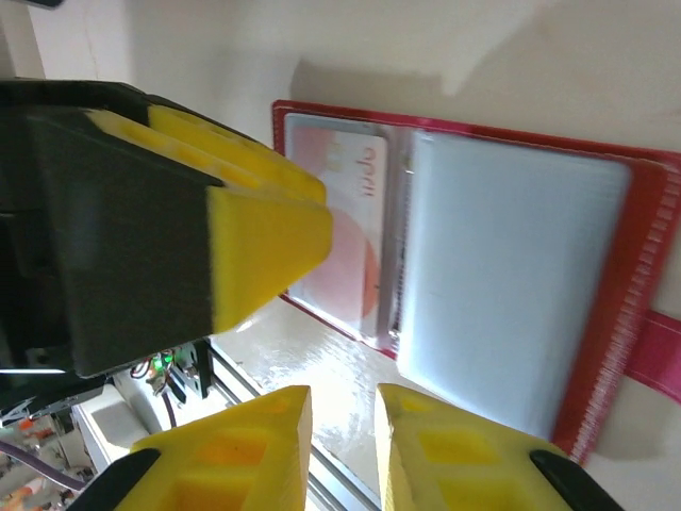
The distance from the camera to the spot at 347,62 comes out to 15.9cm.
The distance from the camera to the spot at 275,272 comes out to 10.4cm.
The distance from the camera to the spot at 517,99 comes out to 11.8cm.
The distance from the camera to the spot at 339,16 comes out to 15.6cm.
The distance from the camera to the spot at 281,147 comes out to 19.9cm.
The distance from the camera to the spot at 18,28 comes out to 49.4cm.
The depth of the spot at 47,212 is 8.4cm.
